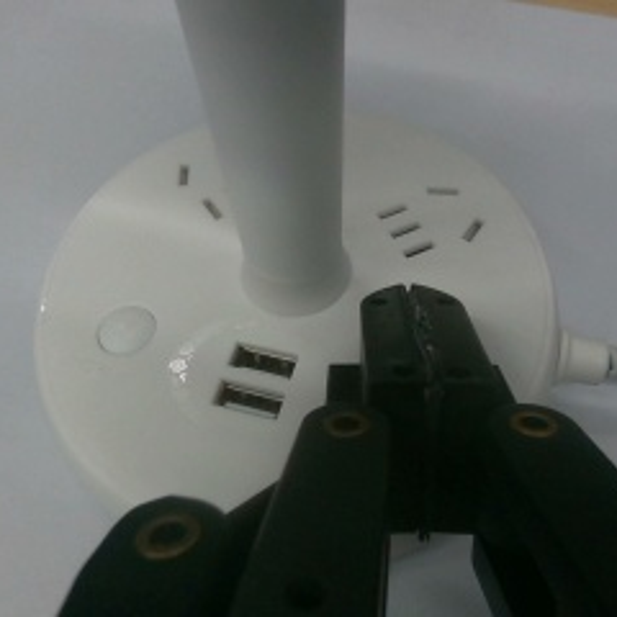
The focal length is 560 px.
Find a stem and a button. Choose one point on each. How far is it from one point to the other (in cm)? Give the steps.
Stem: pixel (276, 142), depth ≈ 7.4 cm
Button: pixel (124, 332), depth ≈ 11.9 cm
Difference in the image plane ≈ 4.7 cm
Depth difference = 11.9 - 7.4 = 4.5 cm
Distance = √(difference in the image plane² + depth difference²) = √(4.7² + 4.5²) = 6.5 cm
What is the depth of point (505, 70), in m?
0.217
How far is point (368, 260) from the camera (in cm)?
12.9
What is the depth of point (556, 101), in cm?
20.7
